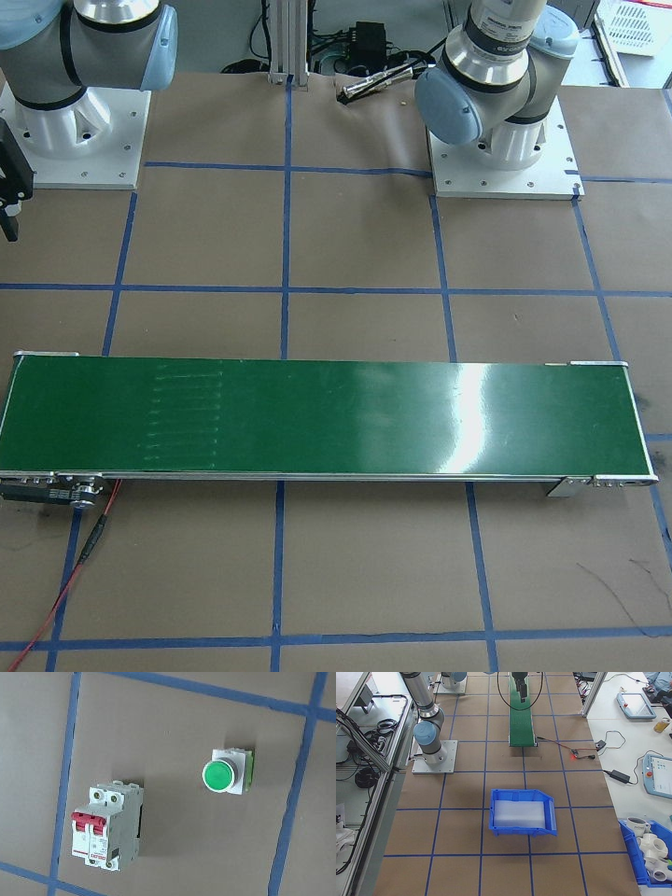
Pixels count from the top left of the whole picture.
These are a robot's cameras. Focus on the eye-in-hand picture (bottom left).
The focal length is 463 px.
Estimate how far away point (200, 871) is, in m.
0.46
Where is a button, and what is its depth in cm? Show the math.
Pixel: (224, 772)
Edges: (202, 776), (234, 776)
Size in pixels = 234 - 202 = 32 px
Actual size ≈ 2.7 cm
Distance = focal length · actual size / size in pixels = 463 · 2.7 / 32 = 39.1 cm
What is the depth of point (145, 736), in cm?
45.4
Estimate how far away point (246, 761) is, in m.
0.40
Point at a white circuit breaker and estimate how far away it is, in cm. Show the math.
Pixel: (110, 825)
Edges: (102, 868), (109, 783)
Size in pixels = √((109 - 102)² + (868 - 783)²) = 85 px
Actual size ≈ 8.0 cm
Distance = focal length · actual size / size in pixels = 463 · 8.0 / 85 = 43.6 cm
